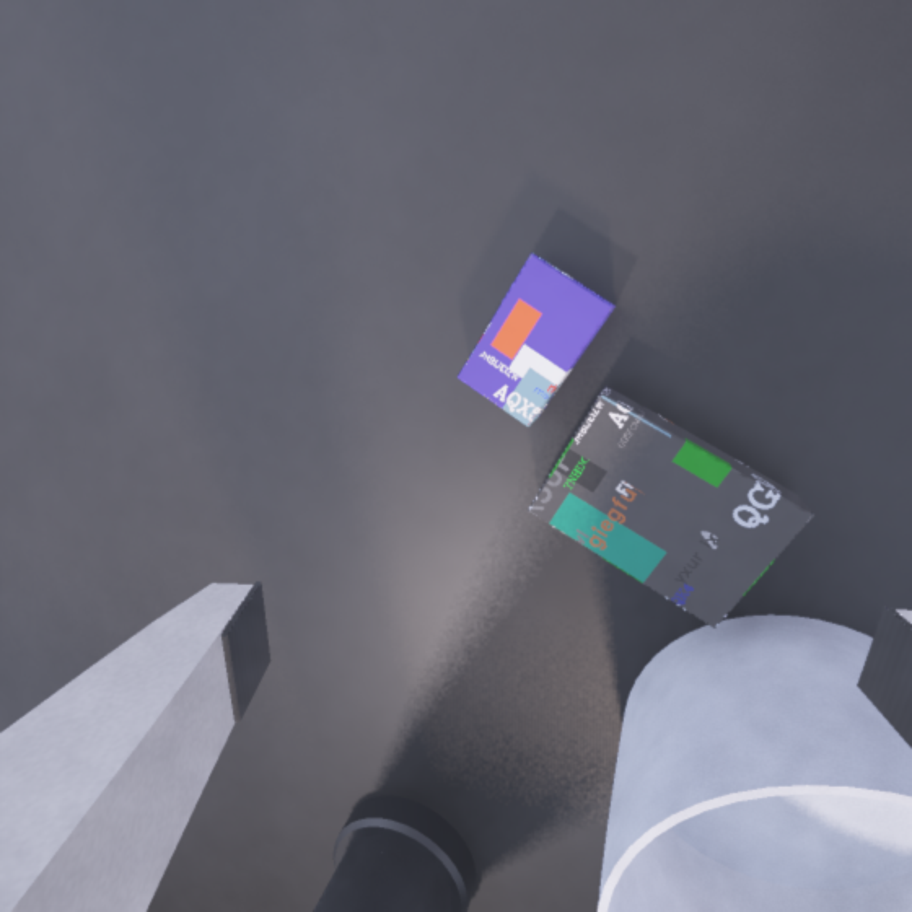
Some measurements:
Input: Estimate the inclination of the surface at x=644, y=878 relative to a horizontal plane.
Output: 87°
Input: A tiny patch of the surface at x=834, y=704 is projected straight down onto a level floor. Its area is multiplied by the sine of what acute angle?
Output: 3°
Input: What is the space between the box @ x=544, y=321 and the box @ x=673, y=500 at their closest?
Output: 1.6 cm
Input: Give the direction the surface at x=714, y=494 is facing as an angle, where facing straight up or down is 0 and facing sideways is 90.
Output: 0°
